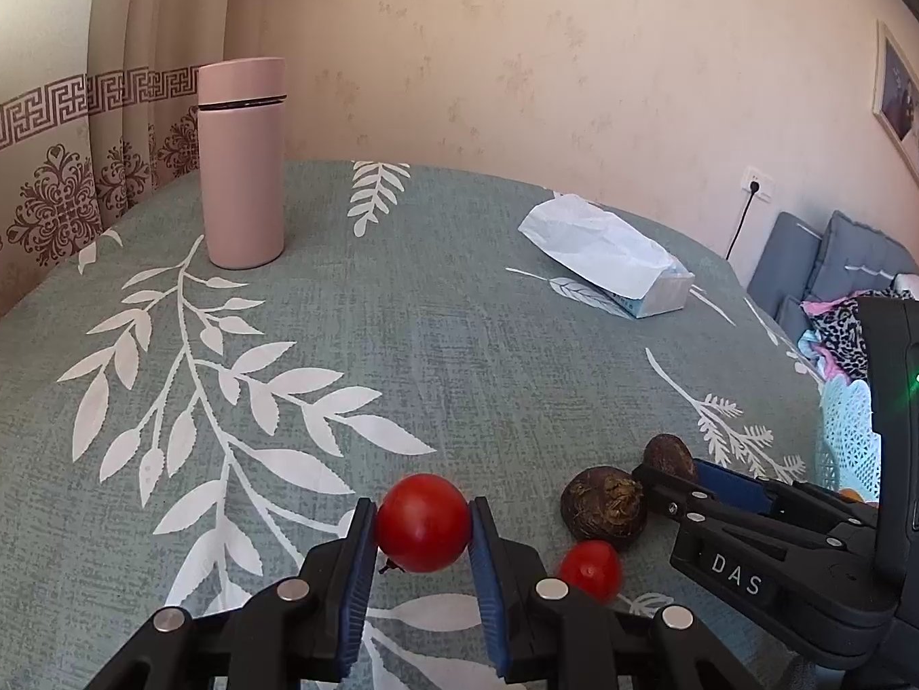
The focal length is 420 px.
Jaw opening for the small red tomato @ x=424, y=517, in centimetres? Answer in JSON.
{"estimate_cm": 2.6}

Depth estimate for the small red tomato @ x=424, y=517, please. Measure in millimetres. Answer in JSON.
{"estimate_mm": 106}

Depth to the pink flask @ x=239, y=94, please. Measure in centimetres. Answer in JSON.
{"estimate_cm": 19.3}

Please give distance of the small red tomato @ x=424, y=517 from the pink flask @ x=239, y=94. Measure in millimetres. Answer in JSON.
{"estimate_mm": 269}

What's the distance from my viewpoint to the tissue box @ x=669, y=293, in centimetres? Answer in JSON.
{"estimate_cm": 31.2}

